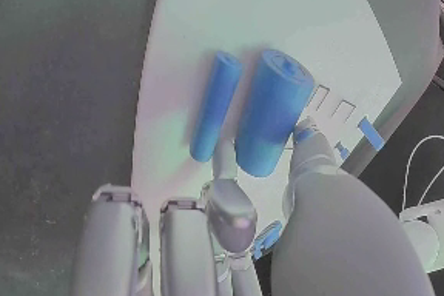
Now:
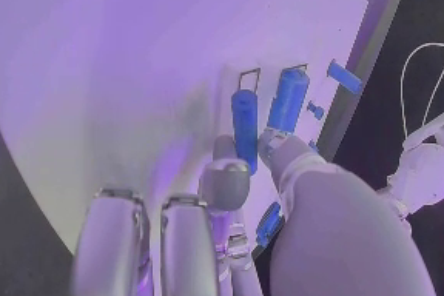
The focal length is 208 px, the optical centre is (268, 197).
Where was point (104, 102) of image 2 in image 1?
[240, 35]
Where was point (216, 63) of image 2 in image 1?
[306, 67]
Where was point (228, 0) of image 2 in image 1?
[331, 28]
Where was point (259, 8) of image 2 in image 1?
[342, 46]
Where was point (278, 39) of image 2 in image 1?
[342, 76]
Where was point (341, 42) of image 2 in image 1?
[374, 104]
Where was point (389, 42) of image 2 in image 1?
[404, 124]
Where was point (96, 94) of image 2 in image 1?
[240, 25]
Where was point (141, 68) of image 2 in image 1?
[271, 33]
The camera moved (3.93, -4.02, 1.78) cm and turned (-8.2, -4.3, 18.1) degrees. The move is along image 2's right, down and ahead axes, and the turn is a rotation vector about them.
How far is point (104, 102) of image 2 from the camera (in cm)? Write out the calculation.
Match in image 1: (240, 35)
Lens distortion: too large to triangulate
Depth ≈ 6.7 cm
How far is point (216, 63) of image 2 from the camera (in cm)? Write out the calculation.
Match in image 1: (306, 67)
Lens distortion: too large to triangulate
Depth ≈ 10.8 cm
